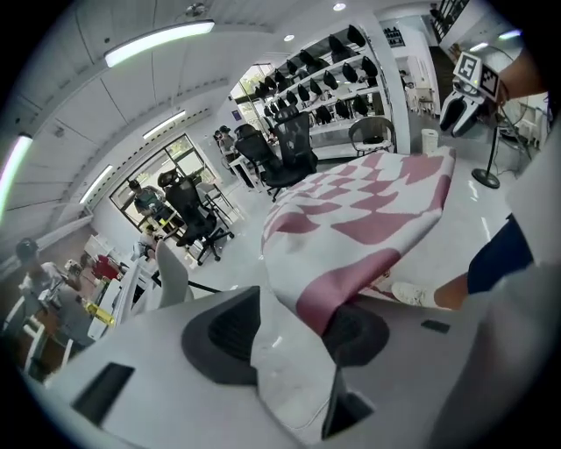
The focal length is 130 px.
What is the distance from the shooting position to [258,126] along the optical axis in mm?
5102

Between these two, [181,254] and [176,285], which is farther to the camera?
[181,254]

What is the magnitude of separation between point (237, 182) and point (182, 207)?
127.78 inches

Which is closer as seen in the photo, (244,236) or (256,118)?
(244,236)

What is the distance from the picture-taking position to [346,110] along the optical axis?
130.7cm

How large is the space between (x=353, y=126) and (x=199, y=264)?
275.2cm

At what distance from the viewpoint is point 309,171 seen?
4.307ft

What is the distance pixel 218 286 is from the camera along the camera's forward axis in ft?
4.143

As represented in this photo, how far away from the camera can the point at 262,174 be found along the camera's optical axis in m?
1.775

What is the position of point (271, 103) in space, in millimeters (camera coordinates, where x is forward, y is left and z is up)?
(1873, 209, 2104)

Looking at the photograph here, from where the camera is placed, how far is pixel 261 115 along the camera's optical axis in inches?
197.28

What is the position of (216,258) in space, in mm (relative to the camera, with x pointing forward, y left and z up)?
(1537, 834, -453)

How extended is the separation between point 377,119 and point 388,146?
484 millimetres

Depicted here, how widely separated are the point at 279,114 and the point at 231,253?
71.36 inches

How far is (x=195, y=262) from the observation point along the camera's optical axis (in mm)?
1789

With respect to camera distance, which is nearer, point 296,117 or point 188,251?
point 296,117

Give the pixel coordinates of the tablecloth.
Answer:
(376, 203)

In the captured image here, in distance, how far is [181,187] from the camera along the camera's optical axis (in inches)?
46.37
